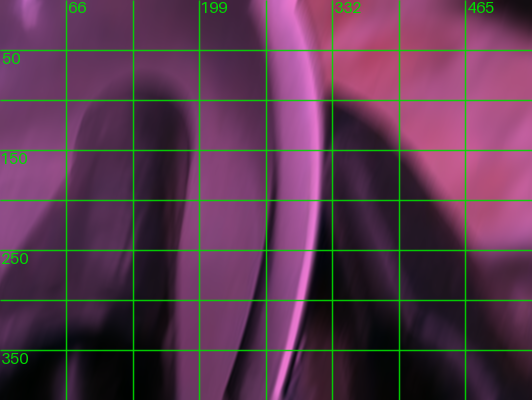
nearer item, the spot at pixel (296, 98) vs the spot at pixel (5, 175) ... The spot at pixel (296, 98).
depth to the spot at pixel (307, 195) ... 6.9 cm.
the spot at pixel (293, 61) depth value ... 8.6 cm.
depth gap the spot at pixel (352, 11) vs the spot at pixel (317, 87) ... 39.2 cm.
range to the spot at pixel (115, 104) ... 8.4 cm.
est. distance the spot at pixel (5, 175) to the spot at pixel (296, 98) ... 12.4 cm.
